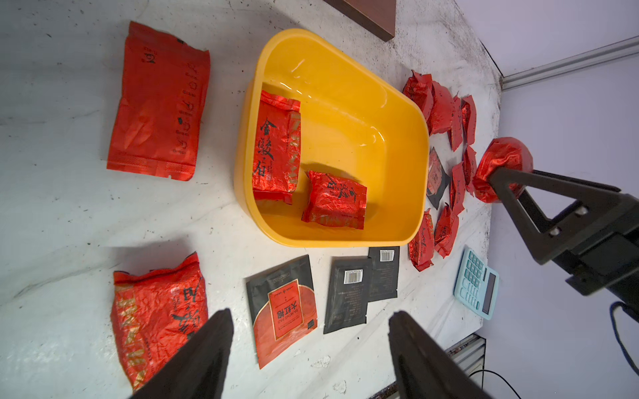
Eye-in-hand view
[request] If I pad the canvas so the red pouch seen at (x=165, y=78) ends up centred, which side needs no padding, right or left?
[reply] right
[request] From the wrist camera's view, if the gripper slides left, is it moving toward or away from the red pouch?
[reply] toward
